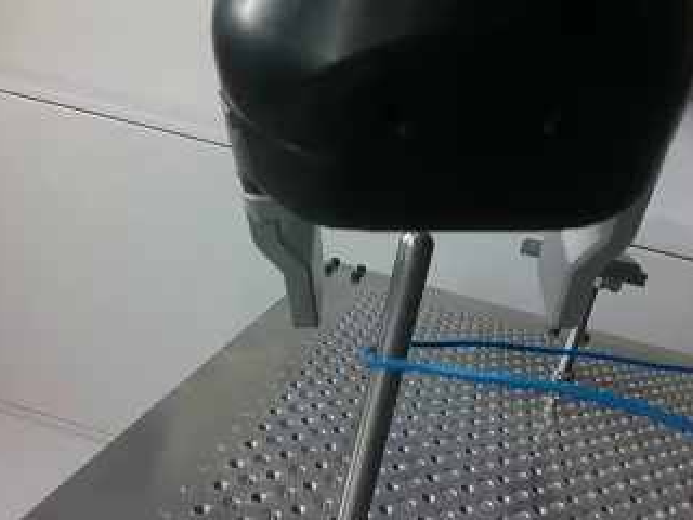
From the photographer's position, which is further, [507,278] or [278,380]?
[507,278]

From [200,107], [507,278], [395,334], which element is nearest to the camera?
[395,334]

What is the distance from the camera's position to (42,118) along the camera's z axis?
128.1 centimetres

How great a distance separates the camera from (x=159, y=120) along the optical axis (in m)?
1.24

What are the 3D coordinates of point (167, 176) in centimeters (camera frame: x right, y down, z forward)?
(-32.9, -15.4, 124.7)

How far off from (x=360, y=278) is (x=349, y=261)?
51.4cm

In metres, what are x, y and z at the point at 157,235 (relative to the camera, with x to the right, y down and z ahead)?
(-0.360, -0.047, 1.284)

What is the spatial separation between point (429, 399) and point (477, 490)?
102 millimetres

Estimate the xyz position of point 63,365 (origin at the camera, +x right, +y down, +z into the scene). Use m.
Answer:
(-0.589, 0.221, 1.414)

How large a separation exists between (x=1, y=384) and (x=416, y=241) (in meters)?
1.49

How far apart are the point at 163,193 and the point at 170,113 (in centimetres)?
17.9

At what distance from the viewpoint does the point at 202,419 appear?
37.4cm

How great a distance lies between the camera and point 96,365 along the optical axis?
4.575 ft

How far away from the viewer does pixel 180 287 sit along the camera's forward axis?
1.30 m

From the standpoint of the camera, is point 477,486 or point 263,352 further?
point 263,352

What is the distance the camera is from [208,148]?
3.976 feet

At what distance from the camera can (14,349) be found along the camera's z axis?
4.711 ft

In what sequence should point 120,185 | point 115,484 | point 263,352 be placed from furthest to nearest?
point 120,185 > point 263,352 > point 115,484

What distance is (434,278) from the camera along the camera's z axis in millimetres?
1171

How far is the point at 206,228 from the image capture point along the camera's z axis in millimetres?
1255

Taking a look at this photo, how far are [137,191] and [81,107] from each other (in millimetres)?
181

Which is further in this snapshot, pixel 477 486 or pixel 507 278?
pixel 507 278

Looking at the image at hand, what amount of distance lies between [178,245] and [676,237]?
919 millimetres
